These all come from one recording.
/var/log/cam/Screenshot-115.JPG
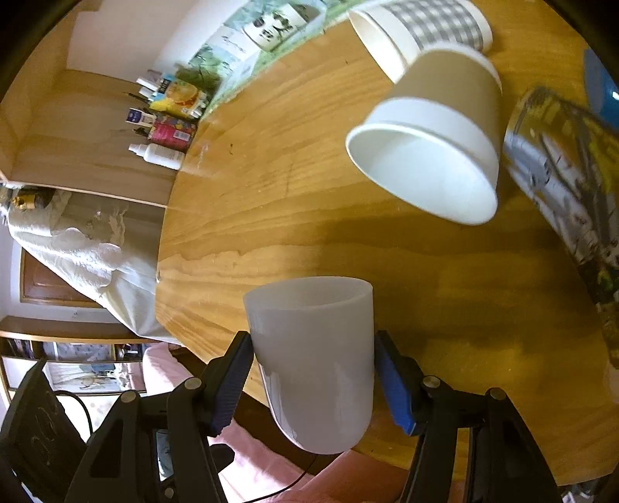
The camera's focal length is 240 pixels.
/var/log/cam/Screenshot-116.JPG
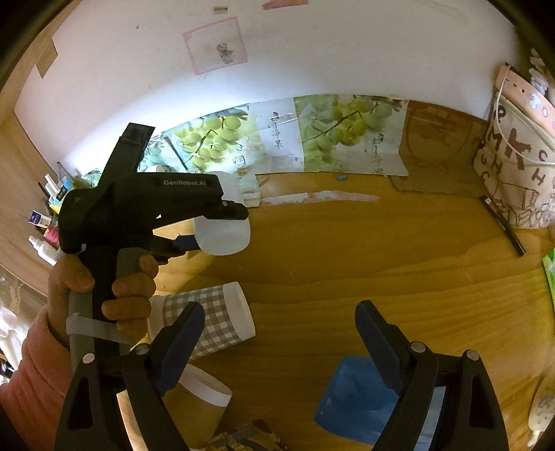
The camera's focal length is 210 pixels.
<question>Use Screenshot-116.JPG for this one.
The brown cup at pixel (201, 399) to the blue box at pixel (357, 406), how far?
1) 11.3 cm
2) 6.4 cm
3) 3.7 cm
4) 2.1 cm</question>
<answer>1</answer>
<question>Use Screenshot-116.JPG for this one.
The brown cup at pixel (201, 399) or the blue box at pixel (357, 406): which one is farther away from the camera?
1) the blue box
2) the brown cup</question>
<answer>2</answer>
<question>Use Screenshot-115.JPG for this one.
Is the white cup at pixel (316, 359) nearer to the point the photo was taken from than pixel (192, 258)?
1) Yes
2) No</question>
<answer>1</answer>
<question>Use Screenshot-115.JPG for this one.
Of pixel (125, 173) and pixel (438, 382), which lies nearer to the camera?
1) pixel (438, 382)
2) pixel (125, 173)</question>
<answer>1</answer>
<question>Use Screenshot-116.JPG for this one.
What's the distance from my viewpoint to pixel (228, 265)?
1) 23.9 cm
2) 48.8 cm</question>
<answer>1</answer>
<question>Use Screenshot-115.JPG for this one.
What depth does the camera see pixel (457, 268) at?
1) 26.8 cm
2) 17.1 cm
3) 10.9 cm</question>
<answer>3</answer>
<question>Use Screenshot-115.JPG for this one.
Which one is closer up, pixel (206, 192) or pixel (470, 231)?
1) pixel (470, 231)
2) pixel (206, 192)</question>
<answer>1</answer>
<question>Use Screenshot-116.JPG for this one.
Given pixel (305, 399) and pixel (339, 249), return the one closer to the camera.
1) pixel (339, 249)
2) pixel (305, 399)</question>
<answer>2</answer>
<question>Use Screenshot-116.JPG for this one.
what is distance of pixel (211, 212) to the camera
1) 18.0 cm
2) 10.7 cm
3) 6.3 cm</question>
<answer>1</answer>
